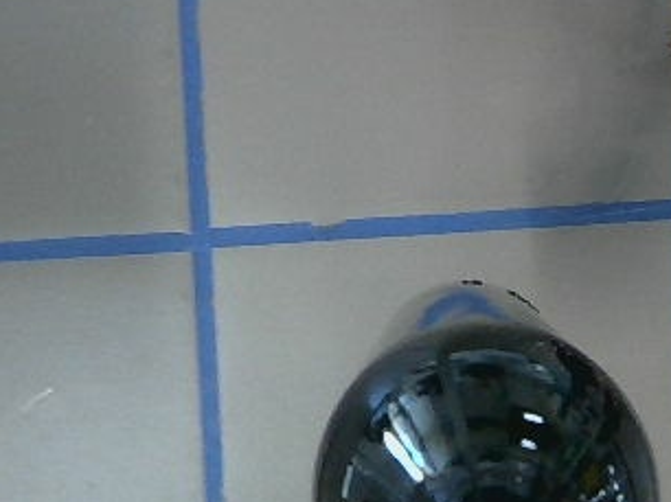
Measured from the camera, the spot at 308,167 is 49.8cm away.
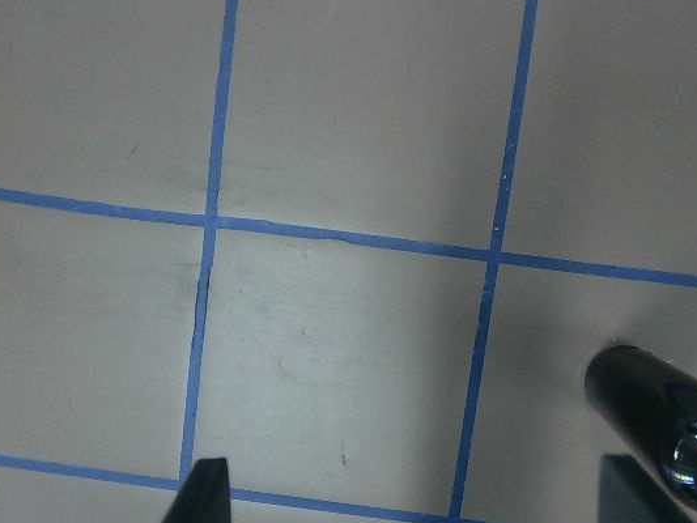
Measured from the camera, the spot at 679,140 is 48.6cm away.
